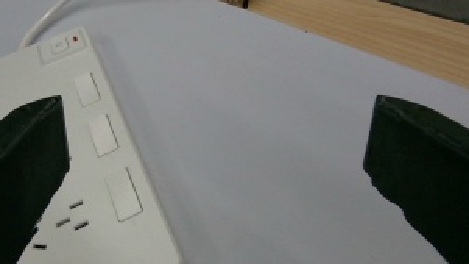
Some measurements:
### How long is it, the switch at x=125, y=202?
0.028 m.

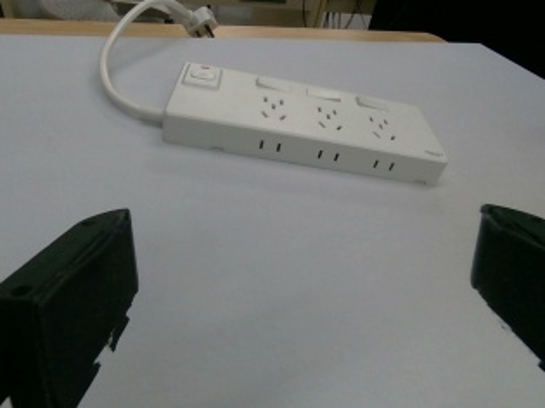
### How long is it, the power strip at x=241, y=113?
0.213 m.

